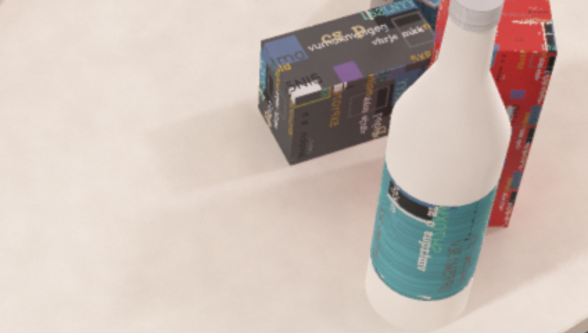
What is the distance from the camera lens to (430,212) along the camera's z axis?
858 millimetres

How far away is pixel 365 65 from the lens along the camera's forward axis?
101.7 centimetres

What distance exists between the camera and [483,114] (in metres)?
0.809

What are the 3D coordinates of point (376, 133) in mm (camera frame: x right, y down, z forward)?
(66, -26, 1073)

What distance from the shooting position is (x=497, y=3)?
2.466 ft

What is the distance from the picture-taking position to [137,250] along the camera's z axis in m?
1.000

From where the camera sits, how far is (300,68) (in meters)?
1.012

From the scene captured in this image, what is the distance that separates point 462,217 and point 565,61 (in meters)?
0.330

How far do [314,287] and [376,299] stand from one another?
1.95 inches

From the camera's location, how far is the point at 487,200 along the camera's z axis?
2.839ft

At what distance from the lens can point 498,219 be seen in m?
1.021

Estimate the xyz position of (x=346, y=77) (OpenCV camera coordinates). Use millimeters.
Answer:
(39, -68, 1009)
